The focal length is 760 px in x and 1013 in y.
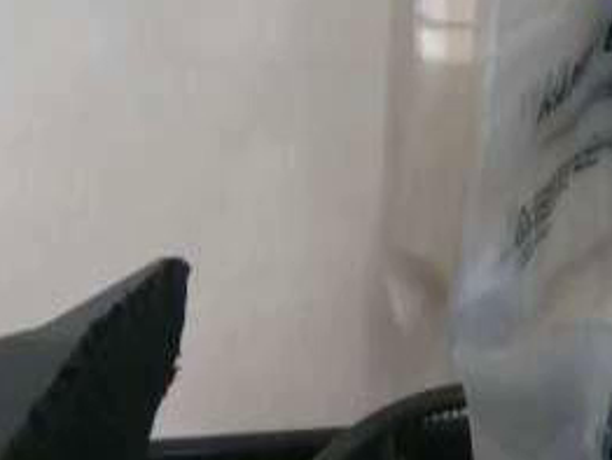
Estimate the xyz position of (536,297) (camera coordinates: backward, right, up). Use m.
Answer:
(-0.471, 0.149, -0.033)

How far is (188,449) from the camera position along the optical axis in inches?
21.76

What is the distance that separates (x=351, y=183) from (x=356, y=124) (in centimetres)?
3.1

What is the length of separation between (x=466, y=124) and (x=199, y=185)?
180 millimetres

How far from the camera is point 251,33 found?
0.423 m

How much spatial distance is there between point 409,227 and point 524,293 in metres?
0.100

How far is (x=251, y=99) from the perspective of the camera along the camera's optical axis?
1.446ft

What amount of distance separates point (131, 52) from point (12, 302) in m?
0.148

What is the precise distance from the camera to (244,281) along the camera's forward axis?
19.50 inches

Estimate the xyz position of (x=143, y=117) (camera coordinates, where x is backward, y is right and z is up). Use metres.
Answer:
(-0.440, -0.088, 0.046)

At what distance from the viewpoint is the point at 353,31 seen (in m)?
0.427

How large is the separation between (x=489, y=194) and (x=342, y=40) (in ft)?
0.365

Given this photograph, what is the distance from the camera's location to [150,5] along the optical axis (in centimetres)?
41.2

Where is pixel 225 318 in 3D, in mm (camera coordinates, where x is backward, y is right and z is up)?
(-508, -51, -45)

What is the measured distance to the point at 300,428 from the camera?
0.560 metres

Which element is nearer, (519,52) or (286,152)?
(519,52)

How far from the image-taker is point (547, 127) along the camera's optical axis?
1.315ft

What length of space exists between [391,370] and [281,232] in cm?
12.3

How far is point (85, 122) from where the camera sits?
438mm
